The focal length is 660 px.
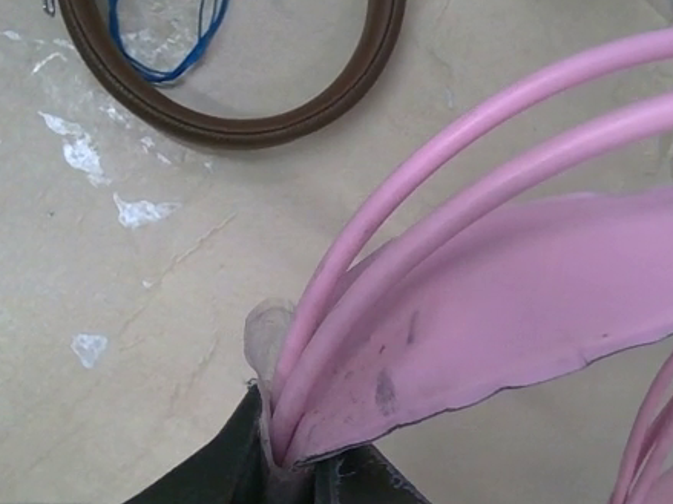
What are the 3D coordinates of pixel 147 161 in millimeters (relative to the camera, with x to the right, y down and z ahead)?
(-89, -42, 314)

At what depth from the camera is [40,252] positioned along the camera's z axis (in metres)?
0.311

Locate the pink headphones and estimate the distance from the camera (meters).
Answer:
(630, 253), 0.097 meters

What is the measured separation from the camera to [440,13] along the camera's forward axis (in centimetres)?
32.7

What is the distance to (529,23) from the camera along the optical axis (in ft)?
1.093

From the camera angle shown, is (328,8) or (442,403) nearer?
(442,403)

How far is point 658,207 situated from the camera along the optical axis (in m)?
0.102

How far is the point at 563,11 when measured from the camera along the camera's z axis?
335mm

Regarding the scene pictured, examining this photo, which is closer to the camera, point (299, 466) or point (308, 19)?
point (299, 466)

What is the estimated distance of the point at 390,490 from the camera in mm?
86

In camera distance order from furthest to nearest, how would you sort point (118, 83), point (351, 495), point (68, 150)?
point (68, 150)
point (118, 83)
point (351, 495)

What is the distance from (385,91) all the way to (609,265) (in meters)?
0.244

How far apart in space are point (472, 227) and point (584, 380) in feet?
0.915

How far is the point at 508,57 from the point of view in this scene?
333 millimetres

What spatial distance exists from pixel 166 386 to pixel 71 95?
0.144 meters

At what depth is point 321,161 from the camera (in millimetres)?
325

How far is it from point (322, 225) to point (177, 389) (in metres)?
0.109

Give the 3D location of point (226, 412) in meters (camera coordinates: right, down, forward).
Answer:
(-0.055, 0.081, 0.328)

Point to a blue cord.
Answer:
[175, 74]
